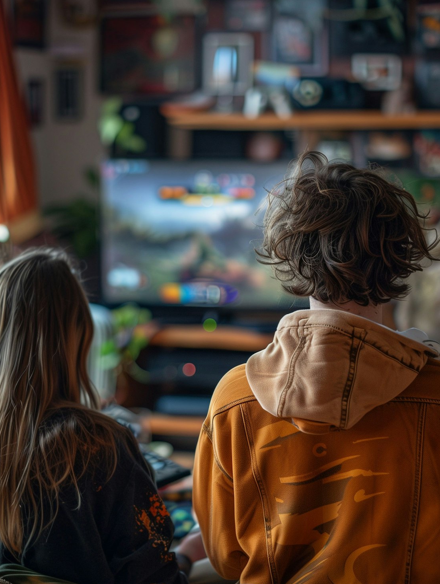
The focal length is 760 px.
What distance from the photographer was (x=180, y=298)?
3.86 meters

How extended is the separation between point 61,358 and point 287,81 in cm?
287

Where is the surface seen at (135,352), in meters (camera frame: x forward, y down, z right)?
(3.69, 0.29, -0.41)

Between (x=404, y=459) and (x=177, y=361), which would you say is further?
(x=177, y=361)

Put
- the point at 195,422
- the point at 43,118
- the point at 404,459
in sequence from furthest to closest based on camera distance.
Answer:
the point at 43,118 > the point at 195,422 > the point at 404,459

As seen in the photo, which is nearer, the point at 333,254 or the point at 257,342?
the point at 333,254

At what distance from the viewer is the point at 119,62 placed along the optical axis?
13.6ft

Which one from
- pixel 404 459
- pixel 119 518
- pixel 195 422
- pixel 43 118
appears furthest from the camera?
pixel 43 118

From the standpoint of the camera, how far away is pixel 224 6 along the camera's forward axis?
4.00 meters

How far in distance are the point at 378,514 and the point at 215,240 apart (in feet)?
9.25

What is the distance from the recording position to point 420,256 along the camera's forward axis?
111 cm

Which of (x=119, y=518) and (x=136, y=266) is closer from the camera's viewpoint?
(x=119, y=518)

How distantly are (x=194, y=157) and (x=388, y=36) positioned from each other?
1148 millimetres

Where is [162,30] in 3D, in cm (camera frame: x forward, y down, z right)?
(407, -139, -30)

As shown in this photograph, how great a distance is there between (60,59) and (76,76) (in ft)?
0.42

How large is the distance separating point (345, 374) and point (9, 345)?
63cm

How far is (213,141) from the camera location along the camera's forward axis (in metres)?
4.07

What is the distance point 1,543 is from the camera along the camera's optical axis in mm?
1288

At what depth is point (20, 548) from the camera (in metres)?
1.27

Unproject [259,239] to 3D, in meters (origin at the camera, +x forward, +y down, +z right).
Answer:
(3.70, -0.26, 0.19)

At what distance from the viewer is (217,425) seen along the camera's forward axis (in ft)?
3.69

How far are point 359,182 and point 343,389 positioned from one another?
0.96 feet

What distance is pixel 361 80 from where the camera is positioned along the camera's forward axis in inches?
152
